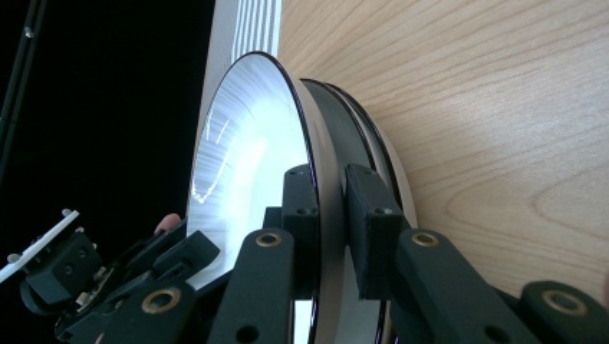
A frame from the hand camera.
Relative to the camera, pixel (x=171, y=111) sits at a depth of 105.8 cm.
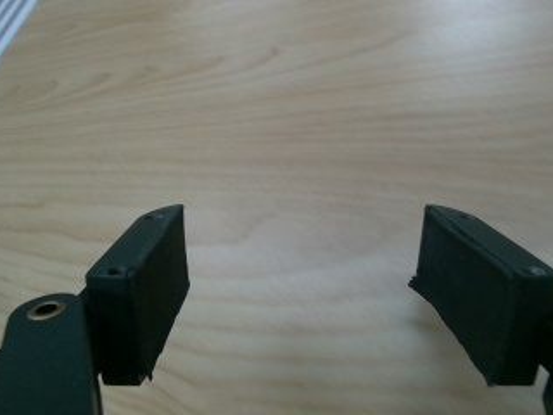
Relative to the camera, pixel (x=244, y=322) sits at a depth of 13.8 cm.
